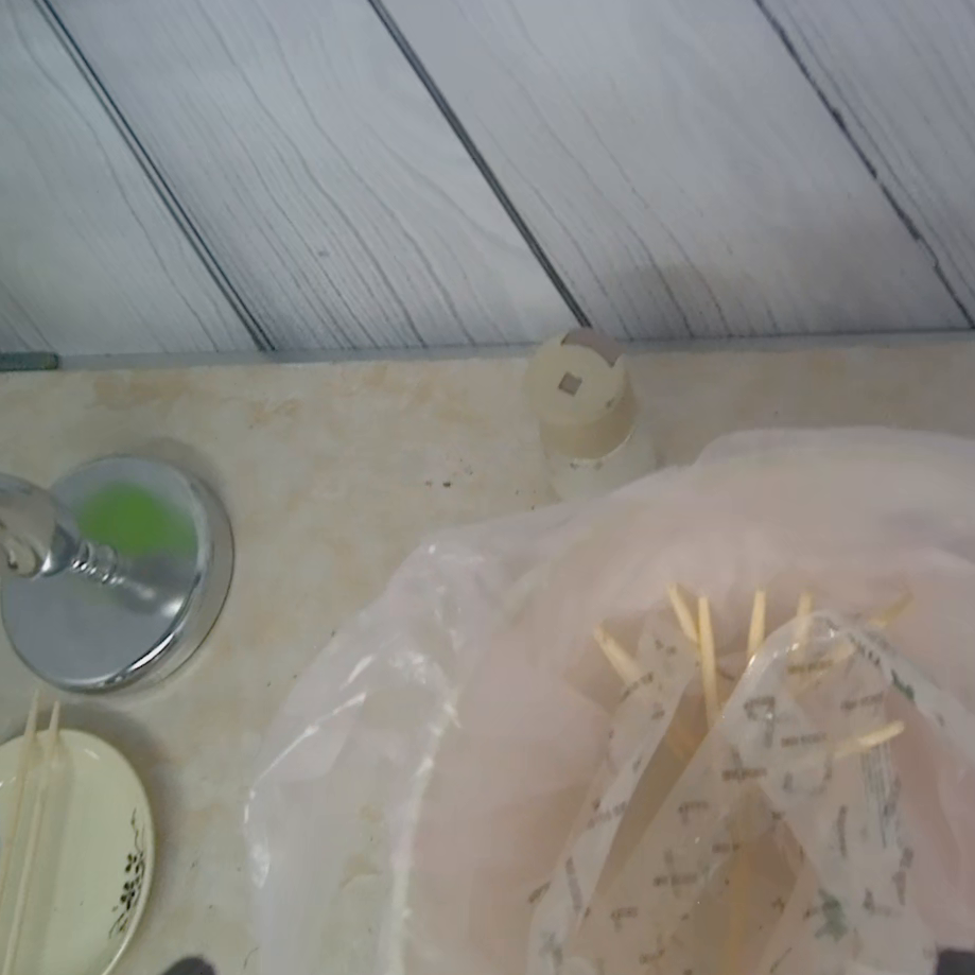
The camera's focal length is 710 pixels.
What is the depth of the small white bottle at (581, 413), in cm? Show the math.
Real span: about 4.9 cm
Edges: (537, 427), (635, 396)
Span in the image = sqrt((635 - 537)^2 + (427 - 396)^2) = 103 px
Distance from the camera = focal length * real span / span in the image = 710 * 4.9 / 103 = 33.8 cm
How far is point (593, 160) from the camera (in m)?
0.34
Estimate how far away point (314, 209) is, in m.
0.40
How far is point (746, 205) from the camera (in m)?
0.35
